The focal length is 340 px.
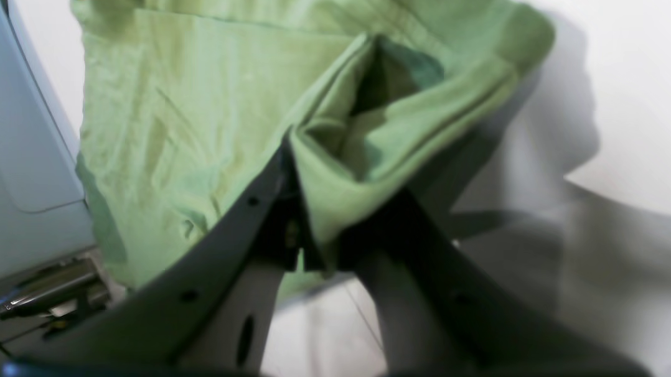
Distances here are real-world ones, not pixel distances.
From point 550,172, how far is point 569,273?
3.8 cm

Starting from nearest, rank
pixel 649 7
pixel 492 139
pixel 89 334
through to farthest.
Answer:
pixel 89 334, pixel 649 7, pixel 492 139

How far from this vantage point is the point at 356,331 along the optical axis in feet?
0.71

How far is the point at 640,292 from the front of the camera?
11.3cm

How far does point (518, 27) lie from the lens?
0.302 ft

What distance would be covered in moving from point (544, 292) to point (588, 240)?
1.09 inches

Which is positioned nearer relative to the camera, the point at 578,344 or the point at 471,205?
the point at 578,344

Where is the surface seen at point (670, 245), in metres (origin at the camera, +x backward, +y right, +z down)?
(-0.104, 0.100, 0.017)

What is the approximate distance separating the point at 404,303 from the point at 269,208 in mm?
37

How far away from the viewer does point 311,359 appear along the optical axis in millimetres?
264

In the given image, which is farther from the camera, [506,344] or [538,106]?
[538,106]

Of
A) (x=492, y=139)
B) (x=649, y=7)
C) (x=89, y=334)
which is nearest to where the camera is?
(x=89, y=334)

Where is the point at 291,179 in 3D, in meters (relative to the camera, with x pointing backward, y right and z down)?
(-0.092, -0.012, -0.002)

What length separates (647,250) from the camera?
10.9cm

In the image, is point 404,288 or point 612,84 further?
point 612,84

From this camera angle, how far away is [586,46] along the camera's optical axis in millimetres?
102

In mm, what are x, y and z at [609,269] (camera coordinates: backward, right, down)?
(-117, 91, 27)

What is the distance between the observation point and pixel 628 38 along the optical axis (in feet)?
0.31

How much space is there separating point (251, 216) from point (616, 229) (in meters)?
0.12

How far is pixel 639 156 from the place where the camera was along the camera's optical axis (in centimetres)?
10.3

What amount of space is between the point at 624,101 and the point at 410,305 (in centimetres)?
9.2

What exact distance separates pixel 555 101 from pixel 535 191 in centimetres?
3.2

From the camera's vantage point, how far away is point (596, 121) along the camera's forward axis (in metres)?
0.11
